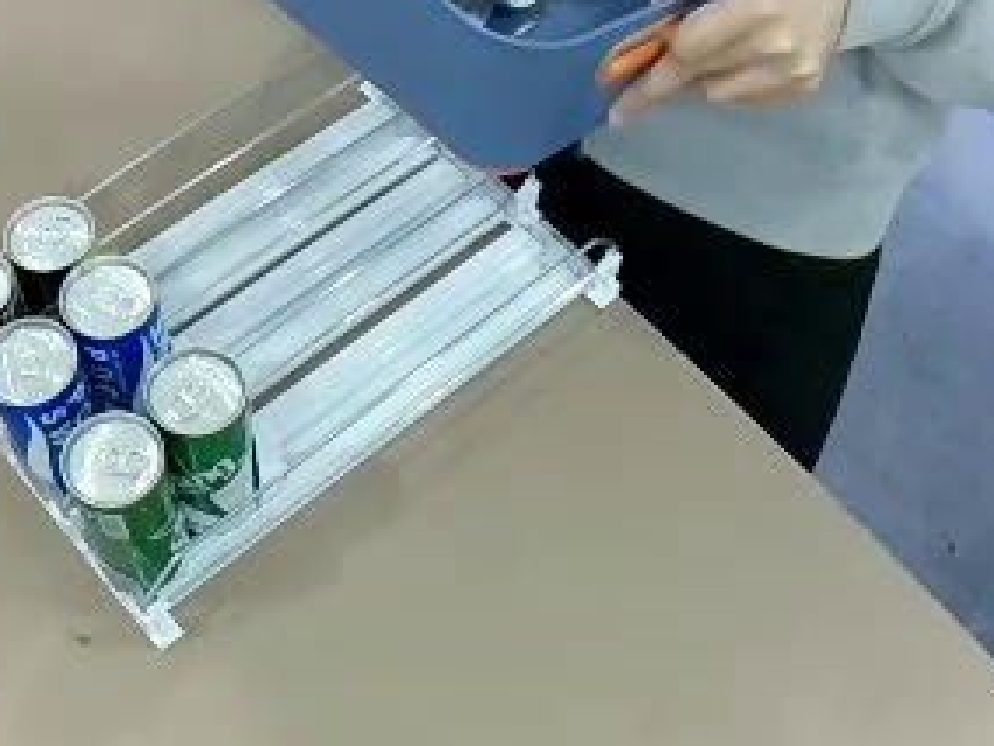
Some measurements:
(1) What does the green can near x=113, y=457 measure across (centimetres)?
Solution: 4.7 cm
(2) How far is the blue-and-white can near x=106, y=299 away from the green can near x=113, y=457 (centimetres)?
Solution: 9.1 cm
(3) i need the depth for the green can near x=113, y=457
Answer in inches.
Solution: 23.9 in
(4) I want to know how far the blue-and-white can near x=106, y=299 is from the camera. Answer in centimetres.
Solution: 64.0 cm
